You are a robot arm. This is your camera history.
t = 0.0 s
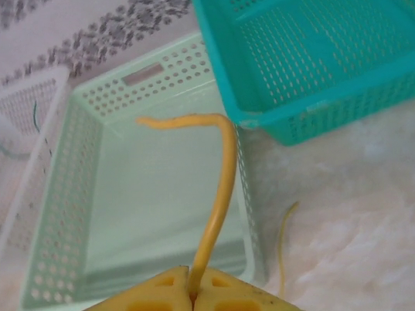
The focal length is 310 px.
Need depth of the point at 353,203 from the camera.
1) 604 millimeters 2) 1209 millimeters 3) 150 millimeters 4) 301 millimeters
4)

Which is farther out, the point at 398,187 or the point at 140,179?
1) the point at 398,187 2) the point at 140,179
2)

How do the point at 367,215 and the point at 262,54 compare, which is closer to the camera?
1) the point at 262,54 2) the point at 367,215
2)

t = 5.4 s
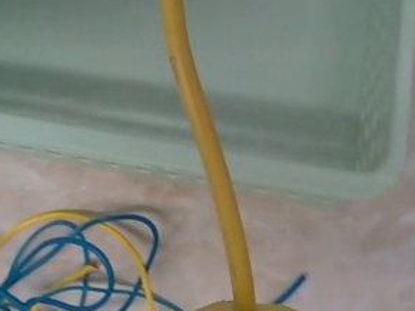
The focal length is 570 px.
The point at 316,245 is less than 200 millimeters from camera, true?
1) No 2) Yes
1)

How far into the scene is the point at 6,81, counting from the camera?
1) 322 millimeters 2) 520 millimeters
1)

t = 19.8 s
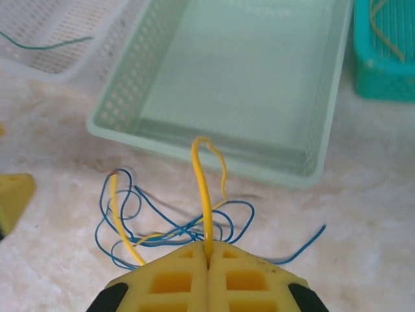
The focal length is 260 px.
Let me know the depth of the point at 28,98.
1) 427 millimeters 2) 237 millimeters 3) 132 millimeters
1)

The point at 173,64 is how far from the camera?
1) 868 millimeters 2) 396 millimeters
2)

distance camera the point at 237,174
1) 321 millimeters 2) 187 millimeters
1)

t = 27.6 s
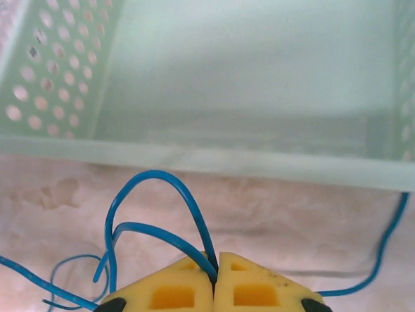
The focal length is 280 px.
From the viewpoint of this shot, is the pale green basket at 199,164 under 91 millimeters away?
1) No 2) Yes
1)

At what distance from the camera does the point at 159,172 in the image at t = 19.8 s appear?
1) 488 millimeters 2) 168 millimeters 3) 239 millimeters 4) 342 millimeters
4)

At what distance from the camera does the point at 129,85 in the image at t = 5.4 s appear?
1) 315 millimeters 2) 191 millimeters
1)

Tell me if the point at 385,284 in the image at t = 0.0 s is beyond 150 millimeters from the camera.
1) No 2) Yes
2)

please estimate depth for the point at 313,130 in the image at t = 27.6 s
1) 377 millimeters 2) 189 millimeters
2)

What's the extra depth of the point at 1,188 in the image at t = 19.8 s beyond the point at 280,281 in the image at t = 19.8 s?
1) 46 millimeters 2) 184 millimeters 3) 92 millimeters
3)

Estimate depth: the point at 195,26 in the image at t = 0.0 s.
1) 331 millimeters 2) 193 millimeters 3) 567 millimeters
3)

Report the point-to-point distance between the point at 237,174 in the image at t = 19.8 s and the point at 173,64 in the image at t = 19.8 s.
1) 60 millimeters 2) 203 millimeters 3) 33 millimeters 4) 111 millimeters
2)

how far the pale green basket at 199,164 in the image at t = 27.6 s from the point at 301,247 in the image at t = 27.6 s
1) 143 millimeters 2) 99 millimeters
2)

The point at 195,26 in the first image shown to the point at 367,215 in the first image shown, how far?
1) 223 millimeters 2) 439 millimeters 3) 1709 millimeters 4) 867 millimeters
2)

